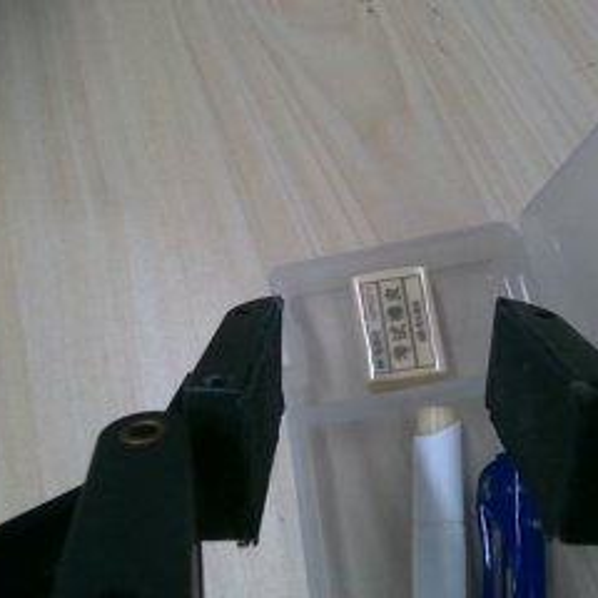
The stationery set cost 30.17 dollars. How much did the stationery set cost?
30.17 dollars
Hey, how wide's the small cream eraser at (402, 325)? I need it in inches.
0.8 in.
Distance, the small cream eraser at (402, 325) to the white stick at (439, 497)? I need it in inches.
1.8 in.
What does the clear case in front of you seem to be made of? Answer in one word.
Plastic
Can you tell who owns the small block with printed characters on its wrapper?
No, I can't tell who owns it from what I see.
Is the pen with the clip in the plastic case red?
No, the pen with the clip is blue.
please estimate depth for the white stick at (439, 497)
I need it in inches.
5.3 in.
